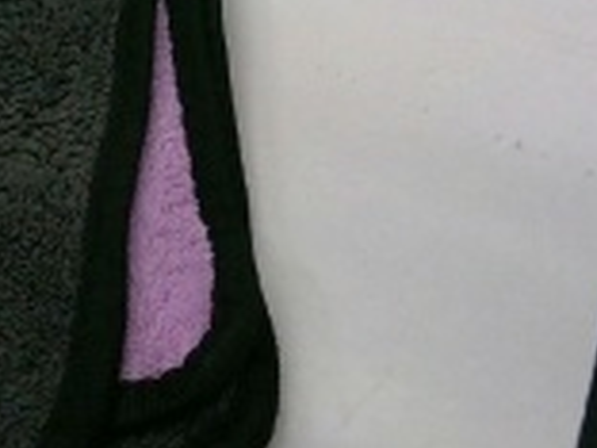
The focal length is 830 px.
Operator: Are the camera and the point at [587, 250] separated by more than 30 centimeters?
Robot: No.
Operator: Estimate the distance from the camera to the point at [407, 369]. (in cm) Number only.
Robot: 15.9
Operator: Who's farther from the camera here, the point at [212, 373] or the point at [522, 135]?
Robot: point at [522, 135]
